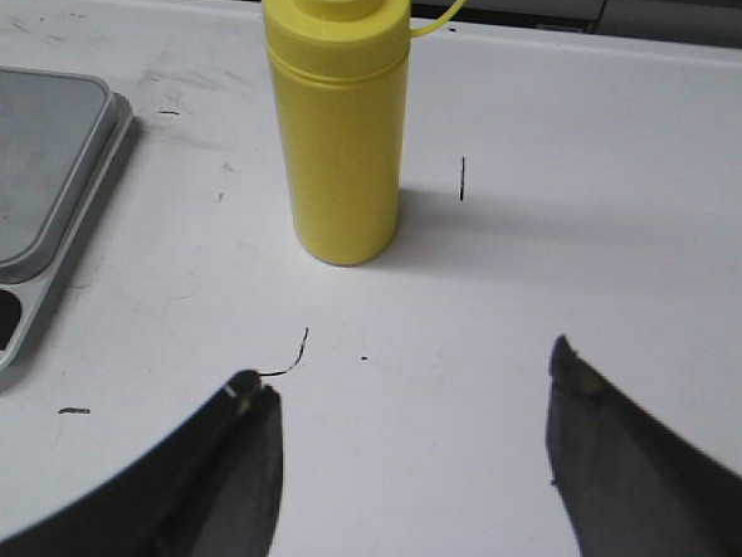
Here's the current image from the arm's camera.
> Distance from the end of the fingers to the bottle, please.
171 millimetres
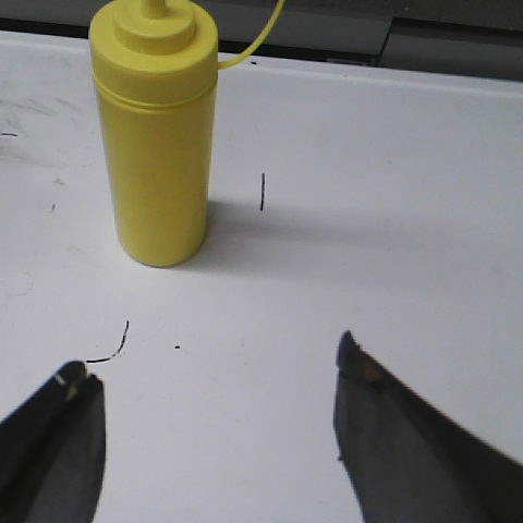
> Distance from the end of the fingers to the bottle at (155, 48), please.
172 millimetres
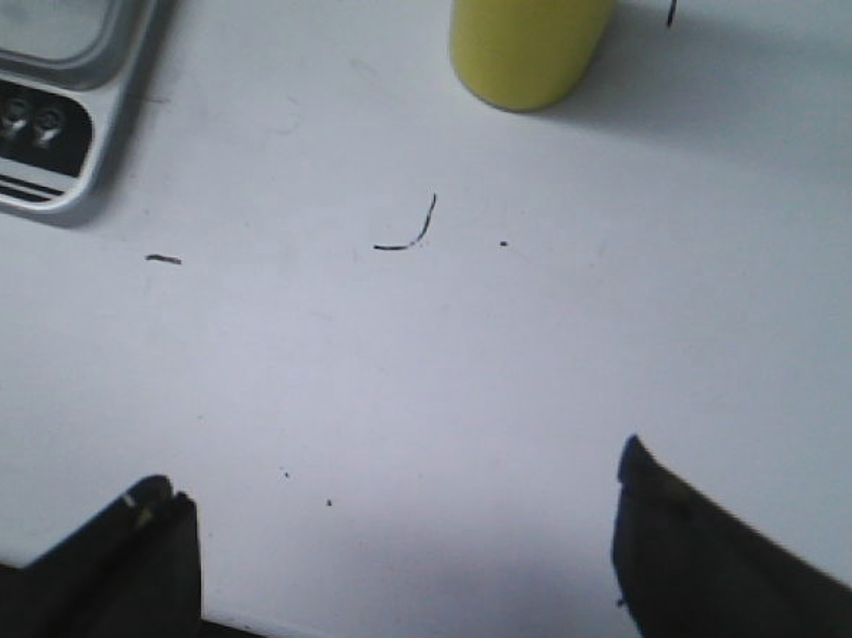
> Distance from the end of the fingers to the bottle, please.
216 millimetres
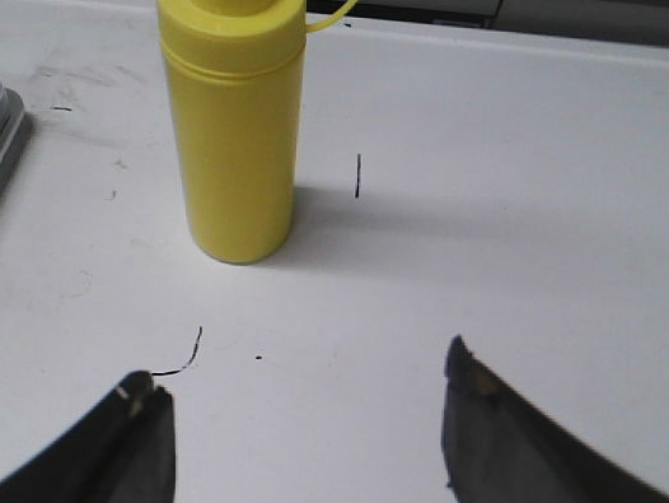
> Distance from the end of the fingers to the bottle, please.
168 millimetres
